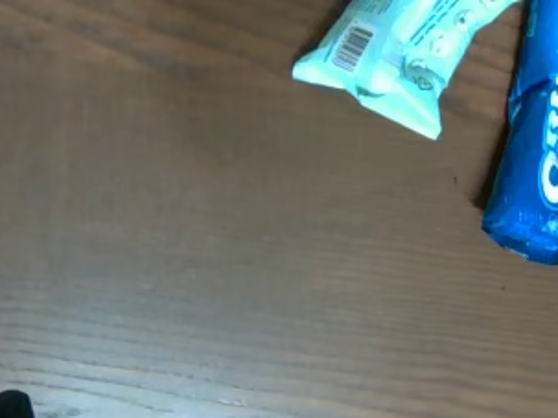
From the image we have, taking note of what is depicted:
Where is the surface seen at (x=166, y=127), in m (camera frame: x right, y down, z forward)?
(-0.059, -0.043, 0.325)

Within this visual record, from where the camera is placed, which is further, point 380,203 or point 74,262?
point 380,203

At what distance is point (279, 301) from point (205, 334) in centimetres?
4.4

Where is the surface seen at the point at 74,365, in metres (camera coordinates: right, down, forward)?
(-0.106, 0.081, 0.316)

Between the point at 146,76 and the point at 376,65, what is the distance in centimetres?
12.2

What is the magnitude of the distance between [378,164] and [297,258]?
0.07 m

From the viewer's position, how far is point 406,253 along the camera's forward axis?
343mm

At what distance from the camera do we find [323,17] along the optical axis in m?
0.34

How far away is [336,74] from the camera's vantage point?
315 mm

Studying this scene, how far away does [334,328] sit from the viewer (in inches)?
13.24

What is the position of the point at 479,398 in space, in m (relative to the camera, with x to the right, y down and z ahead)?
(0.120, 0.113, 0.348)

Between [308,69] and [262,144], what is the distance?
0.05m

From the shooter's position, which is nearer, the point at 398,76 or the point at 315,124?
the point at 398,76

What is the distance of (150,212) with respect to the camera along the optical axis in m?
0.32

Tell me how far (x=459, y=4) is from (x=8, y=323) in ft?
0.94

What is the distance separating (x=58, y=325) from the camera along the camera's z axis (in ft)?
1.03

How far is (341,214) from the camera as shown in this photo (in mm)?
338

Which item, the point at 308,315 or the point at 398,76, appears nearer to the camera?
the point at 398,76

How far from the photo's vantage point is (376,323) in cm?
34.0

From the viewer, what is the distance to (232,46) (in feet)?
1.08

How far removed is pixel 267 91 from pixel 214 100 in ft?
0.10
